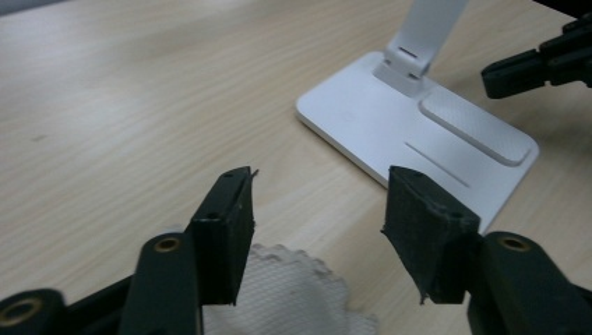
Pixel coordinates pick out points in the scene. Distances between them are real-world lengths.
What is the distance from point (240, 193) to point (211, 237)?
18 mm

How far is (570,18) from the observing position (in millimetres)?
418

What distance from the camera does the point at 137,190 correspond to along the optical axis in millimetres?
211

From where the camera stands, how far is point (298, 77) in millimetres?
298

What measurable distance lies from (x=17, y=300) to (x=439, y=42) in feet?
0.90

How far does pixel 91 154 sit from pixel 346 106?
0.20 meters

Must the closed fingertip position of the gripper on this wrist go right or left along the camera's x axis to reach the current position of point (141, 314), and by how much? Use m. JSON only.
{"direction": "left", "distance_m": 0.035}

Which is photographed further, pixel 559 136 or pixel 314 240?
pixel 559 136

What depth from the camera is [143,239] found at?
191 mm

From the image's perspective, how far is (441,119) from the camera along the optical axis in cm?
24.5

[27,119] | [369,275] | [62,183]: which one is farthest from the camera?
[27,119]

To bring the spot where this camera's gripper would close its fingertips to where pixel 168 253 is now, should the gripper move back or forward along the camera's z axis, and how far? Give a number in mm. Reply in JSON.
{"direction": "back", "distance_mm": 49}

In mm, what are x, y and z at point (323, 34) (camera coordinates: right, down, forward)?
(32, -154, 348)

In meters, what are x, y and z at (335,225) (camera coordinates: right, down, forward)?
(0.027, 0.039, 0.207)

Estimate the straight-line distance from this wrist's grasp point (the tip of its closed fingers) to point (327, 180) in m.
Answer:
0.12

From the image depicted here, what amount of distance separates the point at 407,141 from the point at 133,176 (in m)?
0.21

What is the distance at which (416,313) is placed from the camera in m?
0.18

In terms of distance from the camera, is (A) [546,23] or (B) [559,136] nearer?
(B) [559,136]

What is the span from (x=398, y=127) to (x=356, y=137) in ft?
0.12

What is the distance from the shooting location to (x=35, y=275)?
0.17 m

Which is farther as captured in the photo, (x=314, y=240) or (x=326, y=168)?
(x=326, y=168)

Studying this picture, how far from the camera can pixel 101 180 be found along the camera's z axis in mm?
213

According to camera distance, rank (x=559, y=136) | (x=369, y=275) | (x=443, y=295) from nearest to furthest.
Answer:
(x=443, y=295), (x=369, y=275), (x=559, y=136)

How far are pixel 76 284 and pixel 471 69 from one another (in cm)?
39.6

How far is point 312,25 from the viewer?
1.174 feet

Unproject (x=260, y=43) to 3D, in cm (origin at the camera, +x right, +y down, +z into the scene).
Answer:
(-3.8, -13.4, 32.8)

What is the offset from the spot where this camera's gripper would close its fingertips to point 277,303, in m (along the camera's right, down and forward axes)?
(-0.020, 0.071, 0.061)
